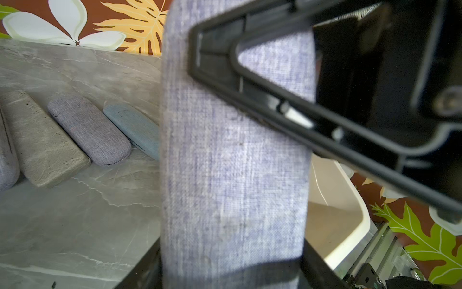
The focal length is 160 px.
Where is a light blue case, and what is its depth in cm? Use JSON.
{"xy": [137, 127], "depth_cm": 32.5}
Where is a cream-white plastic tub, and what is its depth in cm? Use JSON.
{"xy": [337, 218], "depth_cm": 26.7}
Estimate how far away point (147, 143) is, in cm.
31.7
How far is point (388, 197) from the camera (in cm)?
52.0
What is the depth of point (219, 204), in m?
0.06
